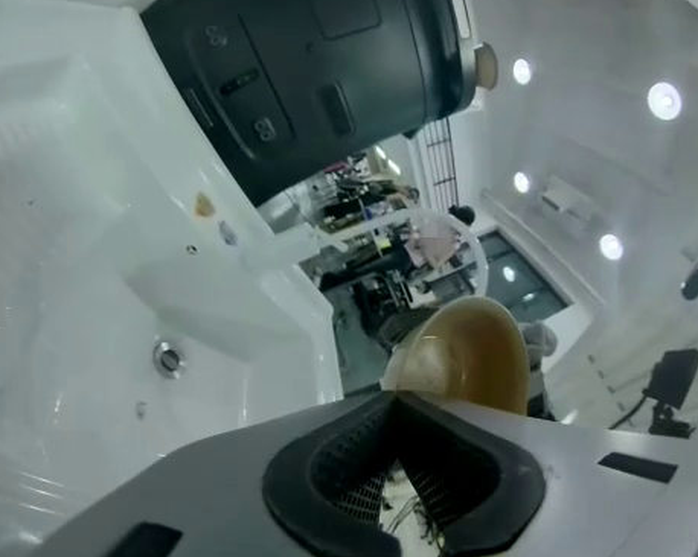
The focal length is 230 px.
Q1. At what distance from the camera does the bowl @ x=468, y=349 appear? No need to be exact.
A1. roughly 14 centimetres

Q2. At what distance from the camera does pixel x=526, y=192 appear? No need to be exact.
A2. roughly 432 centimetres

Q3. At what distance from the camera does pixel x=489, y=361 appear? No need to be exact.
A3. roughly 14 centimetres

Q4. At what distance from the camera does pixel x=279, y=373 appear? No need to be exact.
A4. roughly 44 centimetres

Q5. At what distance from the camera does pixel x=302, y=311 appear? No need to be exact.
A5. roughly 49 centimetres

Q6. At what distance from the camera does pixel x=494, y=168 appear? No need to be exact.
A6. roughly 515 centimetres

